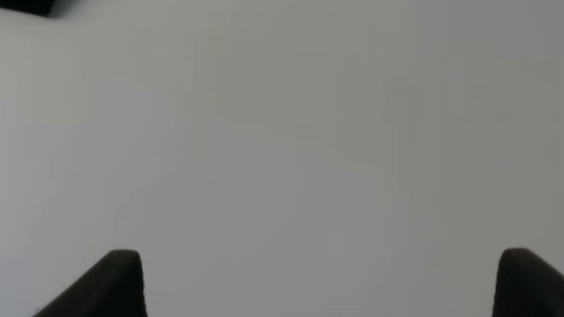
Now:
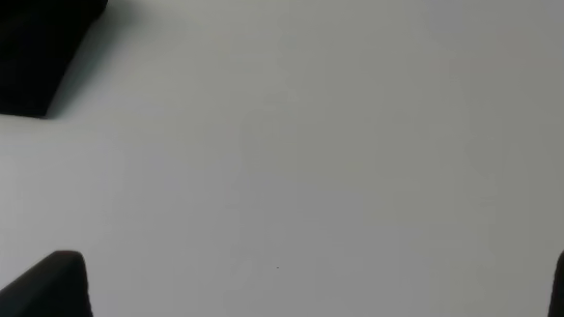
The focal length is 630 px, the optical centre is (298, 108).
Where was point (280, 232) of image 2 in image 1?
[281, 158]
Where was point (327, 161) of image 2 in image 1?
[334, 89]
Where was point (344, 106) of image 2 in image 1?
[358, 31]
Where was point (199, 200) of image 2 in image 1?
[202, 118]
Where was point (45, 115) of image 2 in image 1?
[48, 14]
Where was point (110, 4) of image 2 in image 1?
out of view
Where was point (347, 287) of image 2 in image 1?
[343, 218]
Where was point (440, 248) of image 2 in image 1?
[438, 187]
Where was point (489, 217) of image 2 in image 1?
[492, 160]
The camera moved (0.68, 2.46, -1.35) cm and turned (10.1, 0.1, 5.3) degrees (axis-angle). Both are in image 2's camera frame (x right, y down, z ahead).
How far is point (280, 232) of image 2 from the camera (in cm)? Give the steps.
In image 1: (281, 158)
Lens distortion: small
Without the rotation = (281, 158) rotated by (-10.1, -0.1, -5.3) degrees = (289, 274)
Shift in y = 274 - 232 = 42 px
Pixels from centre = 274 - 108 = 166 px
Depth = (focal length * move down - pixels from centre * move ahead) / shift = (630 * 2.46 - 166 * (-1.35)) / 42 = (1549.8 - (-224.1)) / 42 = 1773.9 / 42 = 42.2 cm
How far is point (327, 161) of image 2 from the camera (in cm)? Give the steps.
In image 1: (334, 89)
Lens distortion: small
Without the rotation = (334, 89) rotated by (-10.1, -0.1, -5.3) degrees = (336, 197)
Shift in y = 197 - 161 = 36 px
Pixels from centre = 197 - 108 = 89 px
Depth = (focal length * move down - pixels from centre * move ahead) / shift = (630 * 2.46 - 89 * (-1.35)) / 36 = (1549.8 - (-120.15)) / 36 = 1669.95 / 36 = 46.4 cm
